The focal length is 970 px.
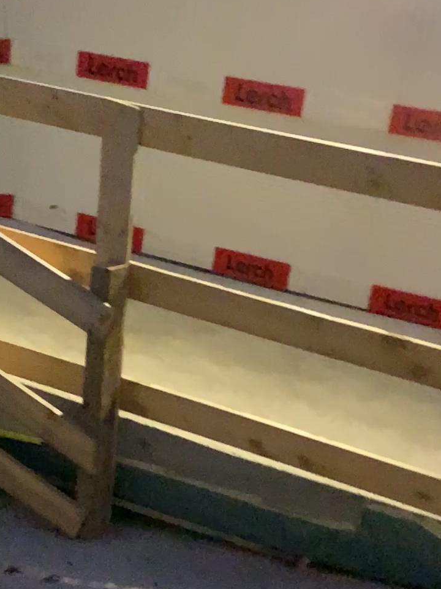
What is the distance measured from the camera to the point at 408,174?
2907mm

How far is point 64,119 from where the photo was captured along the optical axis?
333cm

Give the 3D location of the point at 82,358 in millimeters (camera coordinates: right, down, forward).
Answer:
(-497, 230, 3481)

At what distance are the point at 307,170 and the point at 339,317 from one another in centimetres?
47

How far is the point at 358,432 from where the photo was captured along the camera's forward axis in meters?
3.70

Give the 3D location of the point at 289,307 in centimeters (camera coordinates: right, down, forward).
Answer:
(22, 5, 319)

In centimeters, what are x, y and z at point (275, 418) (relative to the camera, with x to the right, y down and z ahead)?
(21, 48, 377)

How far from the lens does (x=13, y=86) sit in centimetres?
341

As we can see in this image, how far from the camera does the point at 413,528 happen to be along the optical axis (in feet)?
10.3

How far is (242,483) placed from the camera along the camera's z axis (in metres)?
3.34

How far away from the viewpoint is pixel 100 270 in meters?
3.38

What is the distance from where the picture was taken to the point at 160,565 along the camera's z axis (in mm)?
3227

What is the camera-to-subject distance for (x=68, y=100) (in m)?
3.33
